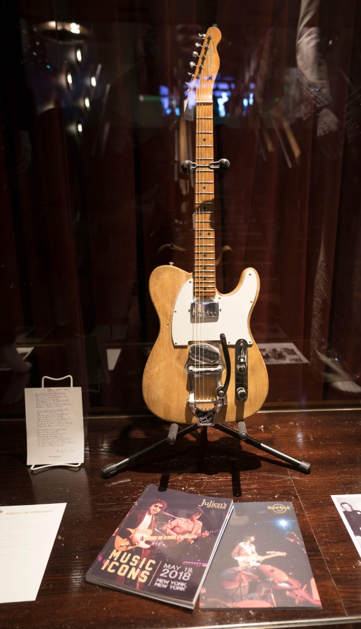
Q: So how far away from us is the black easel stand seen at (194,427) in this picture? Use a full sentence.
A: The estimated depth of the black easel stand seen at (194,427) from the camera is 132.6 centimeters.
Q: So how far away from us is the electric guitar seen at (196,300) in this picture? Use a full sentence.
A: The estimated depth of the electric guitar seen at (196,300) from the camera is 126.1 centimeters.
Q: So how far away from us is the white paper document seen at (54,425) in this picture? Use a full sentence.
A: The estimated depth of the white paper document seen at (54,425) from the camera is 133.2 centimeters.
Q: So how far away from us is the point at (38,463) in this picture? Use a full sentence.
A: The estimated depth of the point at (38,463) from the camera is 134.7 centimeters.
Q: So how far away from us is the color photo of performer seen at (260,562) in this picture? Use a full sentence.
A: The estimated depth of the color photo of performer seen at (260,562) from the camera is 105.6 centimeters.
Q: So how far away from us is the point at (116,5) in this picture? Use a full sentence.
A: The estimated depth of the point at (116,5) from the camera is 132.7 centimeters.
